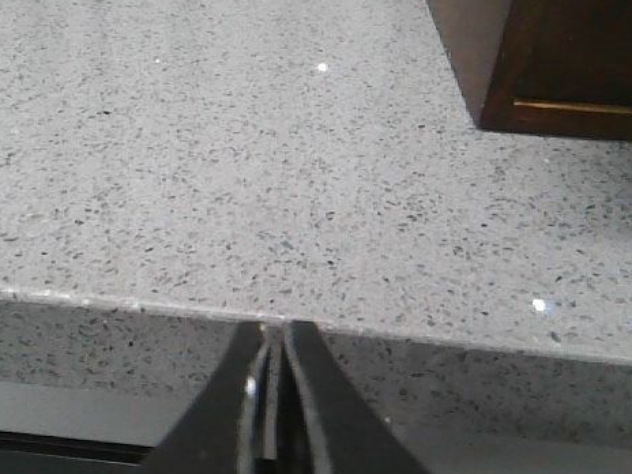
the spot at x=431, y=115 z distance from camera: 280 mm
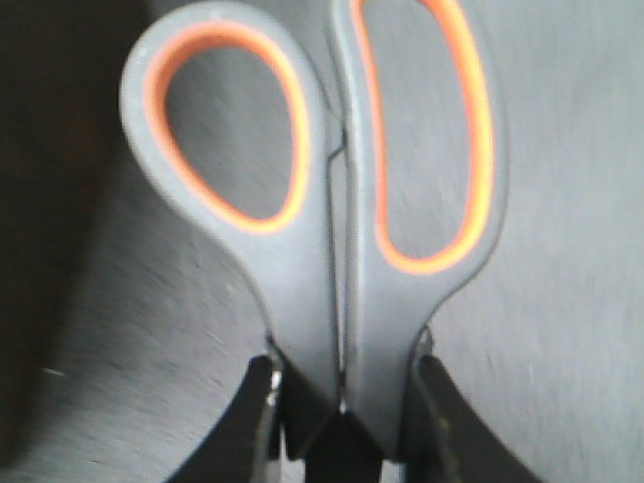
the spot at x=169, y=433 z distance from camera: 296 mm
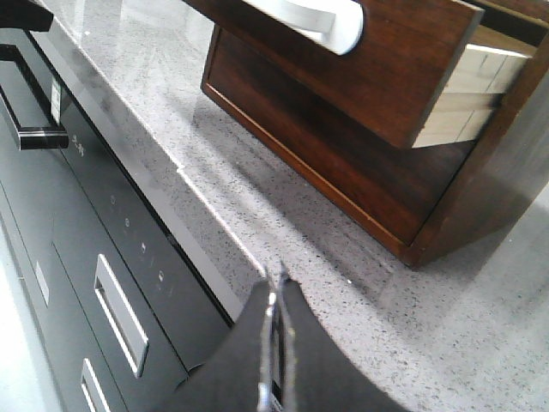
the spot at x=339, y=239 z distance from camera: 355 mm
